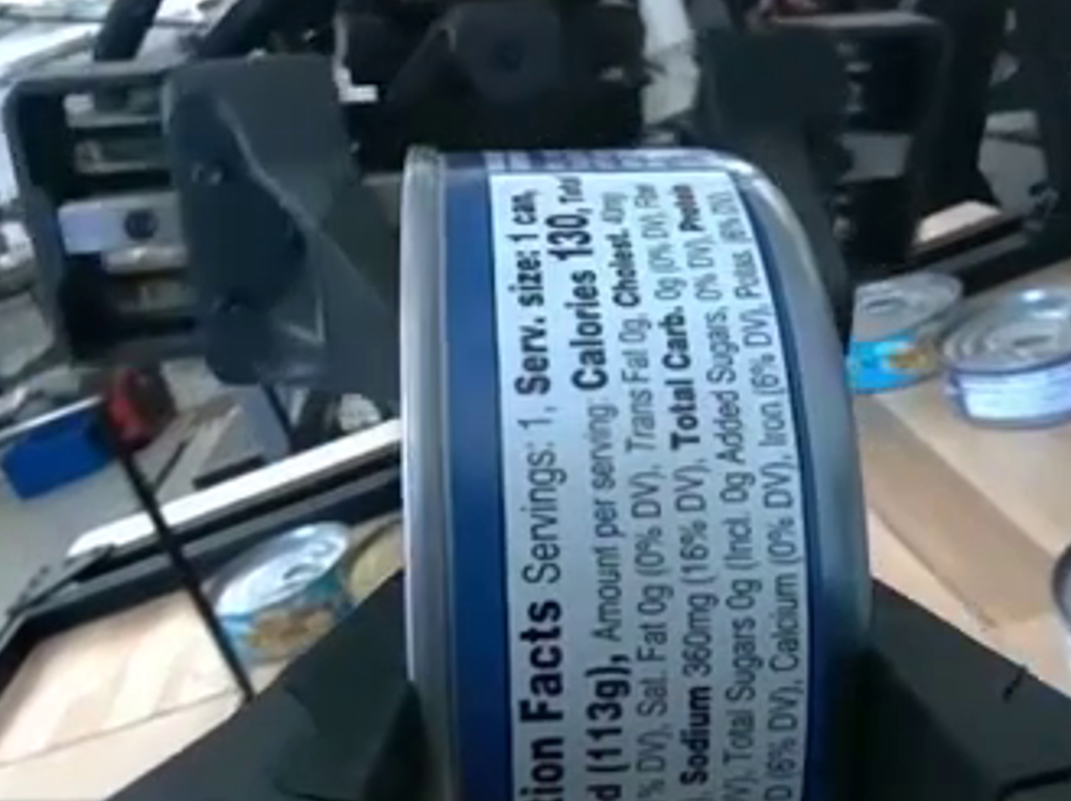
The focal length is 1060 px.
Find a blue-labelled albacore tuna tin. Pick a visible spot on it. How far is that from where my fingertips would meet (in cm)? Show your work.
Where the fingertips would meet: at (622, 601), depth ≈ 11.0 cm
Blue-labelled albacore tuna tin: at (629, 457), depth ≈ 7.7 cm
Forward = object depth − fingertip depth = 7.7 − 11.0 = -3.3 cm
Right of the fingertips ≈ -0.2 cm
Down from the fingertips ≈ -1.6 cm
Straight-line distance = √(forward² + right² + down²) = √((-3.3)² + (-0.2)² + (-1.6)²) = 3.7 cm
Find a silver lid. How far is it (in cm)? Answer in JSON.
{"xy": [1033, 327], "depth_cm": 50.3}
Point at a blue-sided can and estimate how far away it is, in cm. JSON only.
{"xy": [903, 304], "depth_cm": 59.3}
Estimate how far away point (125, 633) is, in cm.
65.5
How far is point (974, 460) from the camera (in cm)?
47.5
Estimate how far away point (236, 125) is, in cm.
17.1
